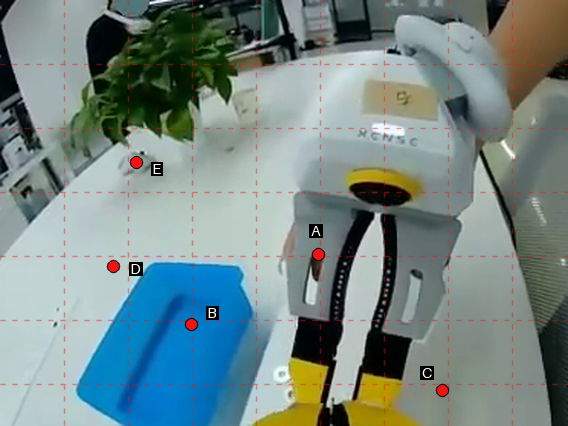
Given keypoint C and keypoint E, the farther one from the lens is keypoint E.
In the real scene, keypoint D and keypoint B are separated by 22 centimetres, point to point.
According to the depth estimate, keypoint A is 16 centimetres from the camera.
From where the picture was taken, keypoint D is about 45 centimetres away.
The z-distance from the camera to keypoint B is 31 centimetres.
